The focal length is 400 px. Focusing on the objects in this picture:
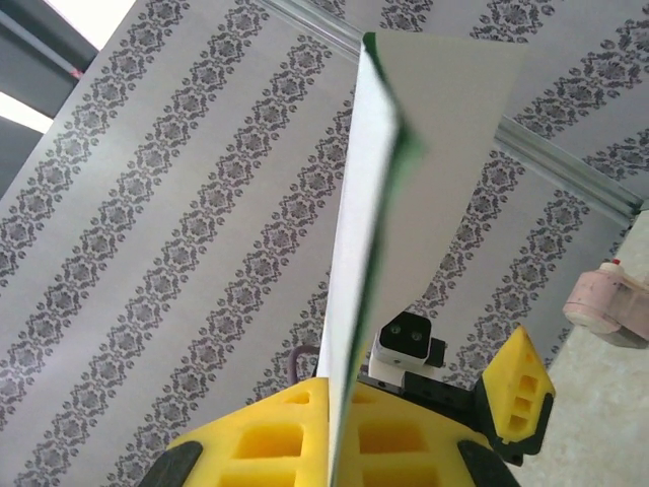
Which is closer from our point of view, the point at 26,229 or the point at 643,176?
the point at 643,176

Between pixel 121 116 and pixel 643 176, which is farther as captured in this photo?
pixel 121 116

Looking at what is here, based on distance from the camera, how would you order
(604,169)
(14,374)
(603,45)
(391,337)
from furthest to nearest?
(14,374), (604,169), (603,45), (391,337)

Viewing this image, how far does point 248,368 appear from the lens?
0.69 metres

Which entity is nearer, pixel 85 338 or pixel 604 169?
pixel 604 169

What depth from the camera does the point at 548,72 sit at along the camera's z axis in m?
0.54

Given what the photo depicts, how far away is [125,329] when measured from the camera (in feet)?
2.29

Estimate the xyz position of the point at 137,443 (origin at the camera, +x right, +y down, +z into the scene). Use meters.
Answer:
(-0.327, 0.342, 0.689)

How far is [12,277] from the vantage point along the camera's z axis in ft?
2.31

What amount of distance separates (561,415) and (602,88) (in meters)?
0.43

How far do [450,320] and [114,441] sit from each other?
24.61 inches

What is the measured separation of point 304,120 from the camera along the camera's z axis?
0.71 metres

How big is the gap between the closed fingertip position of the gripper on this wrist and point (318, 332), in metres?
0.61

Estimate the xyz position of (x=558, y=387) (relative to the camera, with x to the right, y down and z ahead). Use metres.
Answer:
(0.334, 0.199, 0.566)

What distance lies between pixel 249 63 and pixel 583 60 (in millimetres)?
522

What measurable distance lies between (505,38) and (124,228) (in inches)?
26.52

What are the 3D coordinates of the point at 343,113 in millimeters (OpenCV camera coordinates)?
(33, -242, 715)

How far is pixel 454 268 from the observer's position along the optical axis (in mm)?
699

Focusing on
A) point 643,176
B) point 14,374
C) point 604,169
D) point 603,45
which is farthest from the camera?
point 14,374

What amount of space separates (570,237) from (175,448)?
0.79 metres

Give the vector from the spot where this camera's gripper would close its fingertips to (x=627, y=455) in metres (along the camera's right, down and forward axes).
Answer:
(0.316, 0.181, 0.320)

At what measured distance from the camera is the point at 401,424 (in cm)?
7.0

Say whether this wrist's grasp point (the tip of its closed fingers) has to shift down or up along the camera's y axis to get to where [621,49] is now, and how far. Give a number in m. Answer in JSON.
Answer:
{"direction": "up", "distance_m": 0.260}

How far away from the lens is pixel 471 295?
2.281ft

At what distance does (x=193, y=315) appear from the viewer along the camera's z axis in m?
0.70

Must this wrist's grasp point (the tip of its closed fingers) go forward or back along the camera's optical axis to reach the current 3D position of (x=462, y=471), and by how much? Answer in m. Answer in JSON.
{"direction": "back", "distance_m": 0.037}

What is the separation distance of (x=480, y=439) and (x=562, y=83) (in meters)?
0.62
